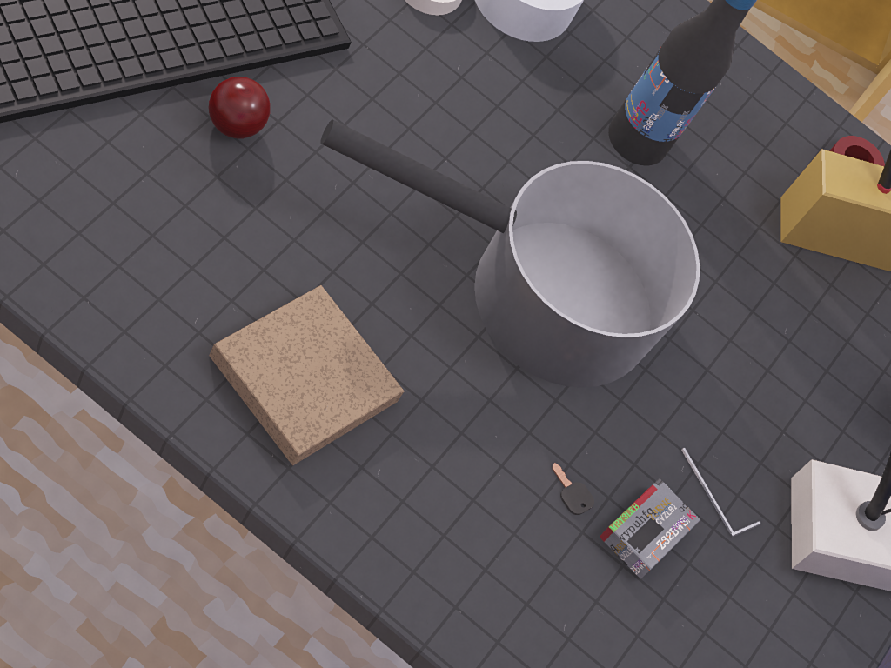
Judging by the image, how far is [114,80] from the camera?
161.0 cm

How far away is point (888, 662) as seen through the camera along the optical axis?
2.168 metres

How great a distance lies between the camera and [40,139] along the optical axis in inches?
62.07

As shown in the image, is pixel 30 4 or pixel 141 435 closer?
pixel 141 435

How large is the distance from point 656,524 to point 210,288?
1.349ft

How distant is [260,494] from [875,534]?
51.6cm

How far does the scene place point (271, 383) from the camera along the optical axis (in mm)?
1510

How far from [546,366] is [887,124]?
1.532 meters

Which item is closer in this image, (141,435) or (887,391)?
(141,435)

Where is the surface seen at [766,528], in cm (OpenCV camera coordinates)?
(27.1, 16.4, 161.6)

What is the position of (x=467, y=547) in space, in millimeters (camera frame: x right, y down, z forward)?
(18, 169, 1518)

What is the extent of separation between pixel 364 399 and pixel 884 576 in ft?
1.516

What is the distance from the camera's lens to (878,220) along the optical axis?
173.0 centimetres

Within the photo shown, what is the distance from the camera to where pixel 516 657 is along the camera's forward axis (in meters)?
1.485

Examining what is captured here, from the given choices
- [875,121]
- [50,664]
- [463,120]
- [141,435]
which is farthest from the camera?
[875,121]

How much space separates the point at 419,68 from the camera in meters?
1.740

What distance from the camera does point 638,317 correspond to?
1.676 metres

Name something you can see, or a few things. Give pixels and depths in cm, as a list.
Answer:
- pot (570, 256): 168.5 cm
- box (305, 374): 152.3 cm
